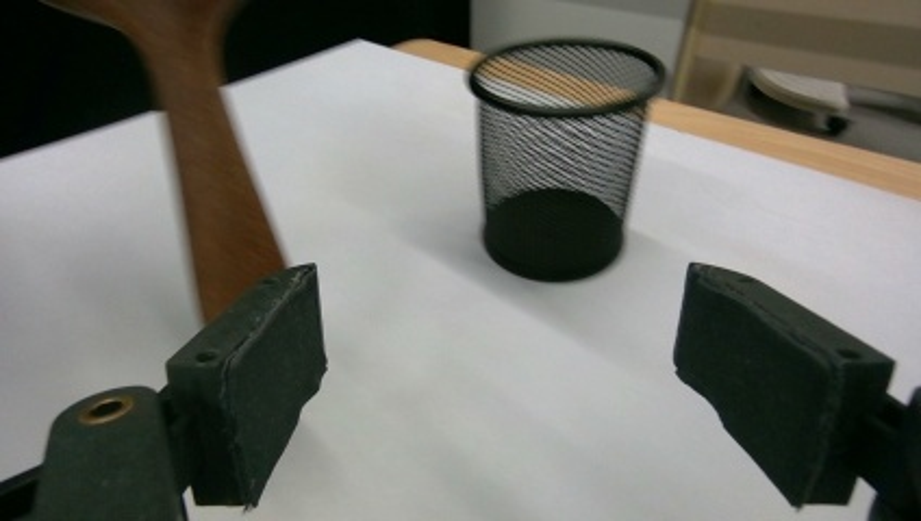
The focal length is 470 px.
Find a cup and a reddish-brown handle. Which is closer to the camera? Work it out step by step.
Cup: pixel (563, 92), depth ≈ 25.7 cm
Reddish-brown handle: pixel (174, 27), depth ≈ 12.5 cm
Comparison: 12.5 < 25.7
Closer to the camera: reddish-brown handle
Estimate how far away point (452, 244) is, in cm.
28.1
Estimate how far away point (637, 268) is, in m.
0.257
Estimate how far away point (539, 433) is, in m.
0.190
